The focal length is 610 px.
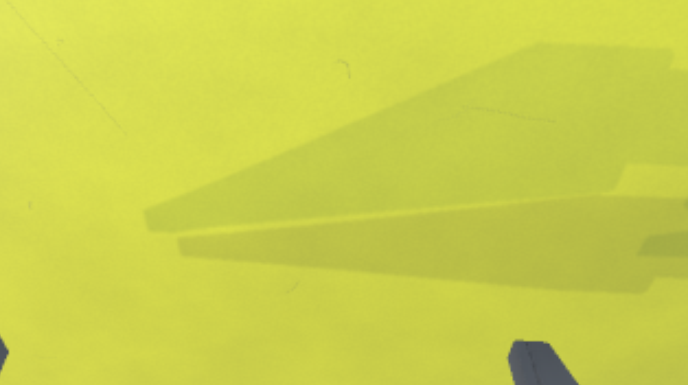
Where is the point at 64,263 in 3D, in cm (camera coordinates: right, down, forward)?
(-6.7, 1.7, 14.2)

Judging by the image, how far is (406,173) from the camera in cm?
12.2

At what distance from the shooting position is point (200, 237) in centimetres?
13.6

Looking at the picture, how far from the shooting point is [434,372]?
6.87 inches

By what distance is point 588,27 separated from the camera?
3.93 inches

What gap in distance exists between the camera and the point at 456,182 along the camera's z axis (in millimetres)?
124

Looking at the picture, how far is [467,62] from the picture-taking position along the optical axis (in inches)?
4.10

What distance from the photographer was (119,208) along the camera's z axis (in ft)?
0.424

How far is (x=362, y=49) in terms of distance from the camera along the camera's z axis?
102 millimetres

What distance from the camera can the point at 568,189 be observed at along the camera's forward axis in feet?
0.411
